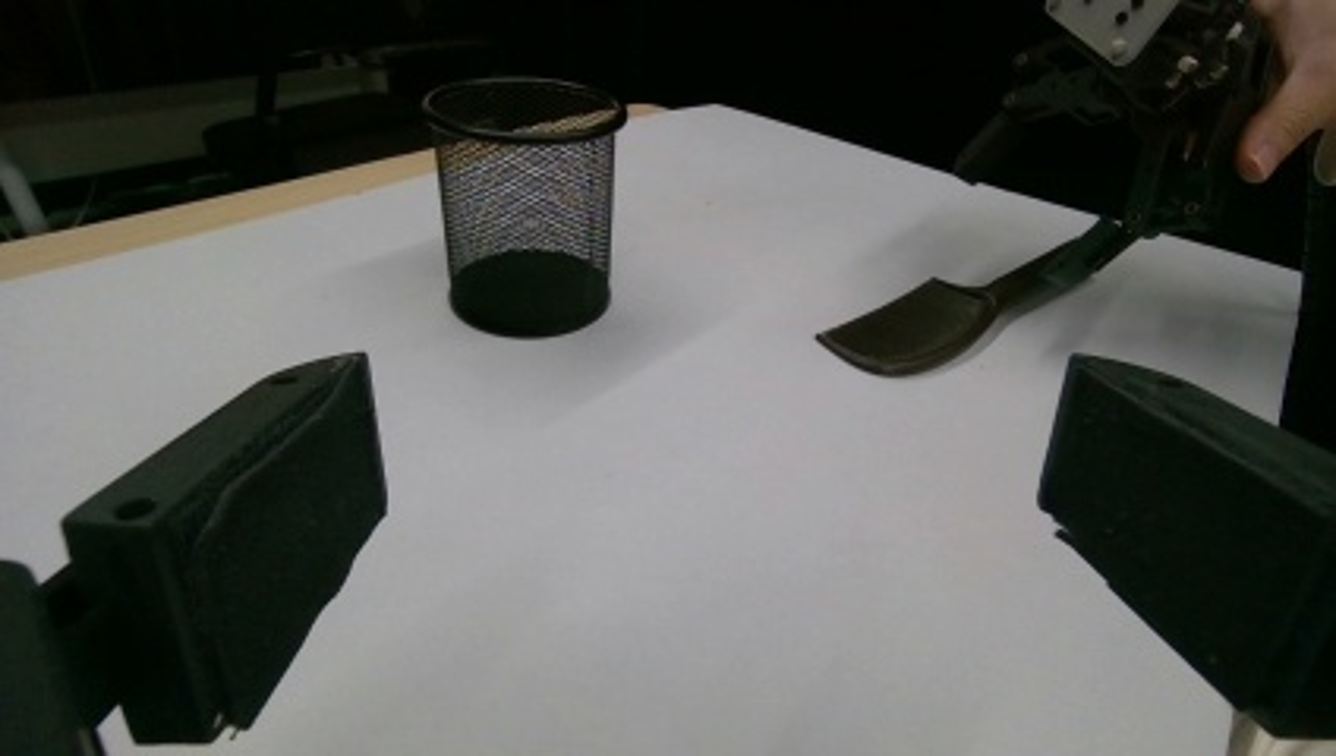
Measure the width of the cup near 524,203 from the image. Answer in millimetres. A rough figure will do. roughly 76mm
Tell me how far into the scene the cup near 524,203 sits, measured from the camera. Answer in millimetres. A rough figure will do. roughly 290mm
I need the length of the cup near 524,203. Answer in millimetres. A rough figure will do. roughly 128mm
